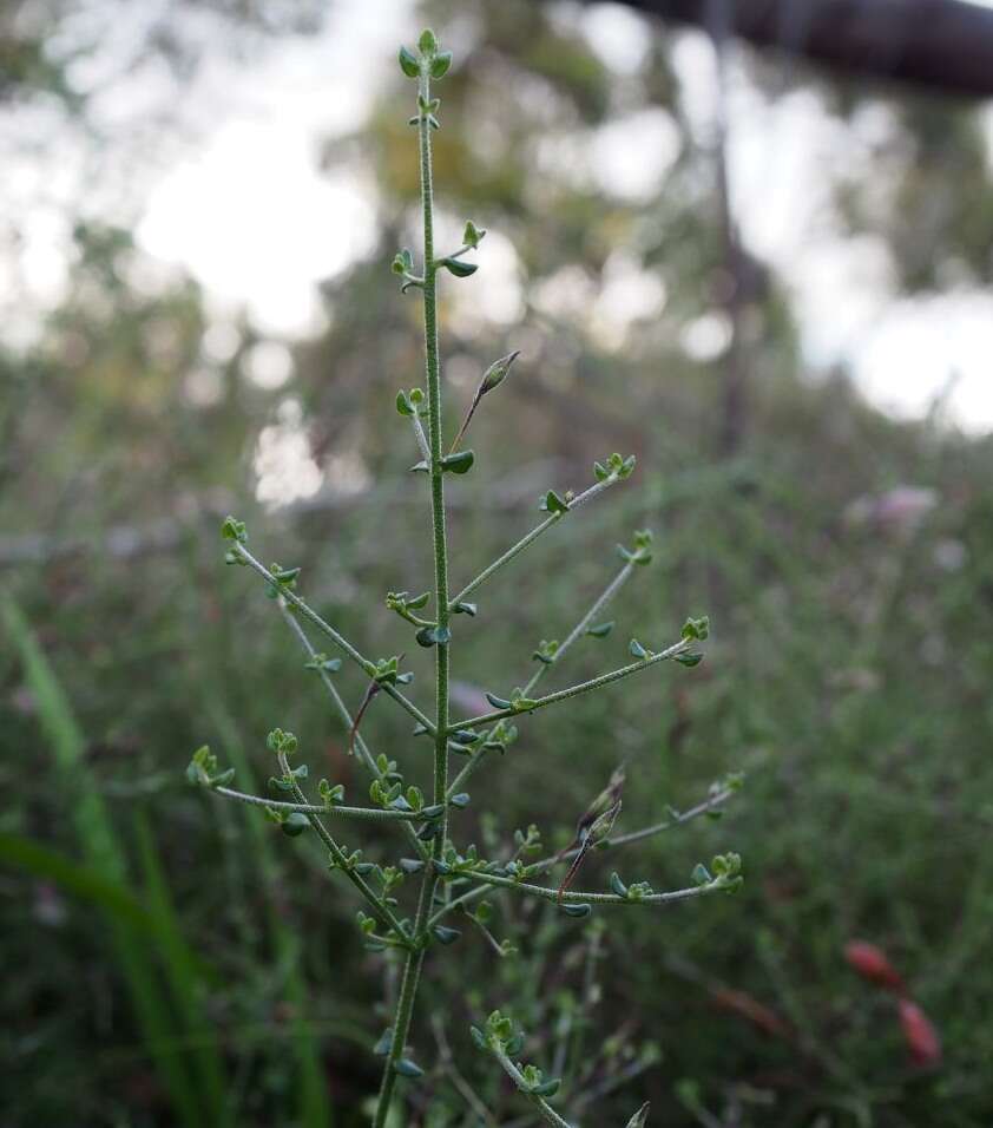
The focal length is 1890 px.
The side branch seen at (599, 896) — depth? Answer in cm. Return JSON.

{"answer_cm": 30.6}

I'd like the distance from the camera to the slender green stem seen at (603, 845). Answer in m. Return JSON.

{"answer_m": 0.326}

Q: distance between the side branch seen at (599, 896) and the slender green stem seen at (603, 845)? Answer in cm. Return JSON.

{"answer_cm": 2.2}

